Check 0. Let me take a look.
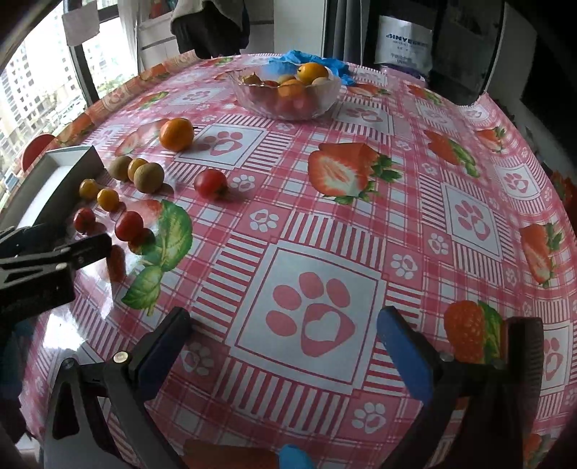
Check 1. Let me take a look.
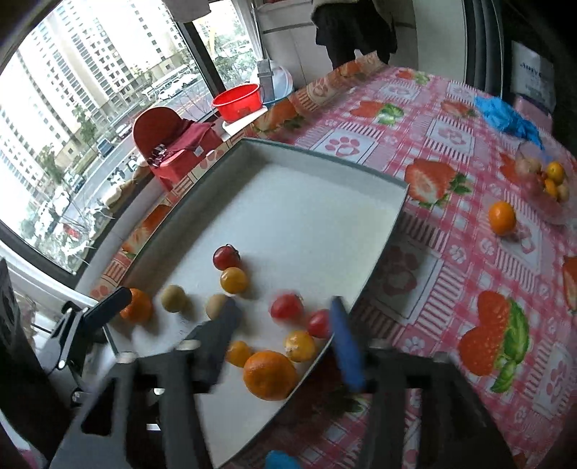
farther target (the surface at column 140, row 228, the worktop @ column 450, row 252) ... surface at column 140, row 228
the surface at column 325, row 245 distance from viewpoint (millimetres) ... 193
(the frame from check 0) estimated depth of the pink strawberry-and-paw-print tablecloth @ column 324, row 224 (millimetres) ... 140
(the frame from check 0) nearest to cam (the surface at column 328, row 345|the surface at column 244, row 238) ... surface at column 328, row 345
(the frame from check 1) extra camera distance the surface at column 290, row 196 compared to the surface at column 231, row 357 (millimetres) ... 84
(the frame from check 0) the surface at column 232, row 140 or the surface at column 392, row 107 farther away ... surface at column 392, row 107
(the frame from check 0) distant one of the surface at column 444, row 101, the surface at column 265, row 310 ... surface at column 444, row 101
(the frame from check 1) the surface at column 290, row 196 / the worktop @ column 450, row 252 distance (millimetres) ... 172
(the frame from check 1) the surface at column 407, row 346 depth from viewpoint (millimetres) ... 135
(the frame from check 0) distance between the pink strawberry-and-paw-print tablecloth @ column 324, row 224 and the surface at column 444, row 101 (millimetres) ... 480
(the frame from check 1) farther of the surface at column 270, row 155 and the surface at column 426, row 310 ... surface at column 270, row 155
